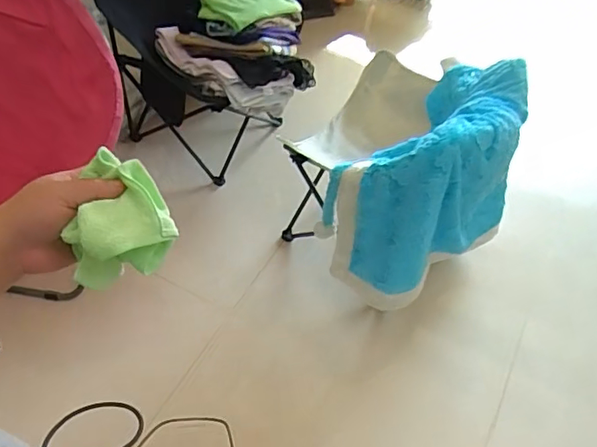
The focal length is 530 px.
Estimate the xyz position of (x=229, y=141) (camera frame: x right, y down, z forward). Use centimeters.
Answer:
(-25.2, -29.8, 193.1)

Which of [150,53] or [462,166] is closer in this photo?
[462,166]

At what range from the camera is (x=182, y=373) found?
5.961ft

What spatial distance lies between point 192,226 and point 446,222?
0.828 meters

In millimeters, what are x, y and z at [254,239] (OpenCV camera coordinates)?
(-150, 55, 1766)

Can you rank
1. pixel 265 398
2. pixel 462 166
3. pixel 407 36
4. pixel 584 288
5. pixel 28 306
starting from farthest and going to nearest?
pixel 407 36 → pixel 584 288 → pixel 265 398 → pixel 28 306 → pixel 462 166

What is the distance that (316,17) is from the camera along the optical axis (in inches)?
109.41

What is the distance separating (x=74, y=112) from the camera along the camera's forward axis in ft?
4.775

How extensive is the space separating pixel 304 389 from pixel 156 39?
1.285 metres

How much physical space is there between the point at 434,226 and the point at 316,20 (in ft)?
5.858

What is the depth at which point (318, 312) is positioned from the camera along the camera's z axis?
1.701m

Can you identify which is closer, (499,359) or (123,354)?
(123,354)

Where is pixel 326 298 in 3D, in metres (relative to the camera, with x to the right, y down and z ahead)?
(0.090, 0.246, 1.695)

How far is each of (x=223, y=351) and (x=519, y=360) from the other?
129.1cm

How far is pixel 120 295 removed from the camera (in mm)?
1673

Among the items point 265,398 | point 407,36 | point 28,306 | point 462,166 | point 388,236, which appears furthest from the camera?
point 407,36

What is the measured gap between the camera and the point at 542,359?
2.225 metres

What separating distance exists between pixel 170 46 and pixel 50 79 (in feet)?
1.374

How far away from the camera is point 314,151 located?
152.9cm

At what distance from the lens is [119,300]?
168.6 centimetres

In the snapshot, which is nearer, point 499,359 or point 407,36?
point 499,359

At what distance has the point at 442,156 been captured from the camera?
1.171m

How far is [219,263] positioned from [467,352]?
1.303 m
